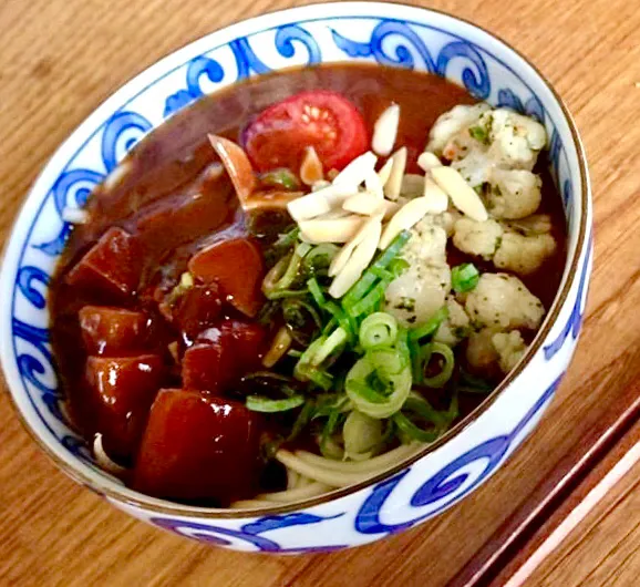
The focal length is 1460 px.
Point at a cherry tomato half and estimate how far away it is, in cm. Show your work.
Position in the image: (307, 131)
Edges: (245, 141), (364, 124)
Size in the image = sqrt((364 - 245)**2 + (141 - 124)**2) = 120 px
Actual size ~ 3.6 cm
Distance = focal length * actual size / size in the image = 1460 * 3.6 / 120 = 43.8 cm
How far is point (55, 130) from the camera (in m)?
0.486
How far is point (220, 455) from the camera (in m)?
0.372
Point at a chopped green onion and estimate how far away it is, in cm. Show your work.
Position in the image: (375, 266)
Edges: (343, 306), (408, 230)
Size in the image = sqrt((408 - 343)**2 + (306 - 230)**2) = 100 px
Actual size ~ 2.6 cm
Distance = focal length * actual size / size in the image = 1460 * 2.6 / 100 = 38.0 cm
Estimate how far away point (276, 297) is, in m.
0.396
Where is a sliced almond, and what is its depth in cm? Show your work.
Position in the image: (357, 263)
Edges: (333, 297), (381, 224)
Size in the image = sqrt((381 - 333)**2 + (297 - 224)**2) = 87 px
Actual size ~ 2.3 cm
Distance = focal length * actual size / size in the image = 1460 * 2.3 / 87 = 38.6 cm
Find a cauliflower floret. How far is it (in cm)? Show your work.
Position in the image: (421, 276)
Edges: (408, 325), (433, 217)
Size in the image = sqrt((433 - 408)**2 + (325 - 217)**2) = 111 px
Actual size ~ 2.9 cm
Distance = focal length * actual size / size in the image = 1460 * 2.9 / 111 = 38.1 cm
